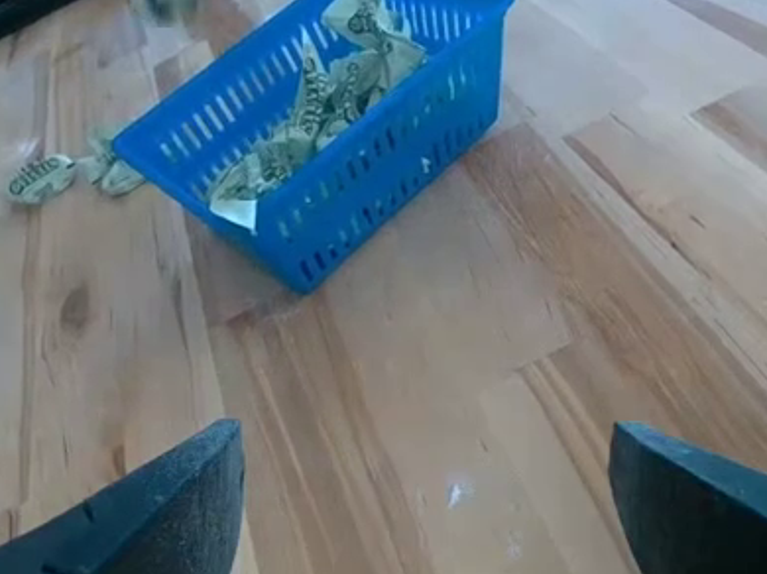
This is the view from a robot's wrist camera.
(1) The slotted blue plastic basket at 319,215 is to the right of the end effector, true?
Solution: No.
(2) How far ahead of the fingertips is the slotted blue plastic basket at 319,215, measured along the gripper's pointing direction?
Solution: Roughly 16.0 centimetres.
